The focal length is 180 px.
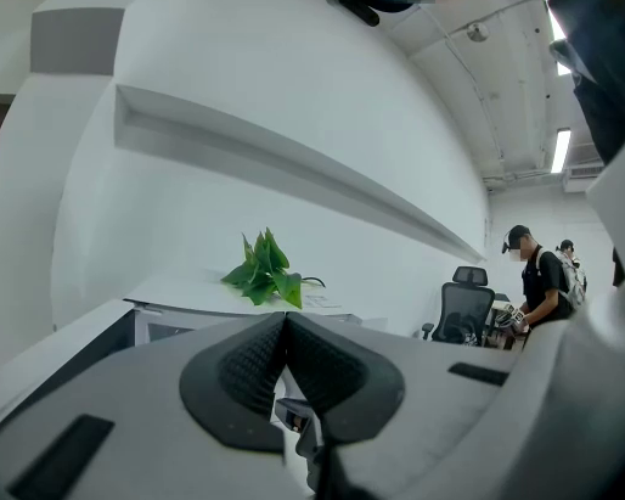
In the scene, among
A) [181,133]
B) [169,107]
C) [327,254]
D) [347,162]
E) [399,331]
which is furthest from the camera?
[399,331]

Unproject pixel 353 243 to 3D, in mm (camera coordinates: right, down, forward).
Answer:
(226, -31, 1017)

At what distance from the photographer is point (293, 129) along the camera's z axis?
1.846 feet

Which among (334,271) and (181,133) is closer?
(181,133)

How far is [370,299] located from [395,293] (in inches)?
11.93

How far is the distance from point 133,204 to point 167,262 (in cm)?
23.1

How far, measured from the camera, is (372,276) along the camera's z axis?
1.148m

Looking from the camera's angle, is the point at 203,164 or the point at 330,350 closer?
the point at 330,350

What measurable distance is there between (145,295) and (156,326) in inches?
1.67

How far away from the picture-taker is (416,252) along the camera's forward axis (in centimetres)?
146.4

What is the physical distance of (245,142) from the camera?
0.612 metres

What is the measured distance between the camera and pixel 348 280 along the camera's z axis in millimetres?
1023

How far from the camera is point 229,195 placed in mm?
617

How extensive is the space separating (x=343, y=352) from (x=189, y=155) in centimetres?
73.3

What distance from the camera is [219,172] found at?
22.96 inches

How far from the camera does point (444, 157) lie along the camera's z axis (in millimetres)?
1413

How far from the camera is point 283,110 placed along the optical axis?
53.2 cm

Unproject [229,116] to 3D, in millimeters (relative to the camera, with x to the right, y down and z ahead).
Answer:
(-252, -416, 441)

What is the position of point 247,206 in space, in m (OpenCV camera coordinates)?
(-0.250, -0.168, 0.663)

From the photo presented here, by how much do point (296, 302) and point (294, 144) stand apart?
1.829 feet

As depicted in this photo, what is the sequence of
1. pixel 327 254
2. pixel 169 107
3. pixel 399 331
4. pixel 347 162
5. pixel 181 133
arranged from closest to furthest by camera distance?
pixel 169 107 → pixel 181 133 → pixel 347 162 → pixel 327 254 → pixel 399 331

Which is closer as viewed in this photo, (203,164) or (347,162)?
(203,164)

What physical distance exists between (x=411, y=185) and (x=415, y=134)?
43.6 centimetres
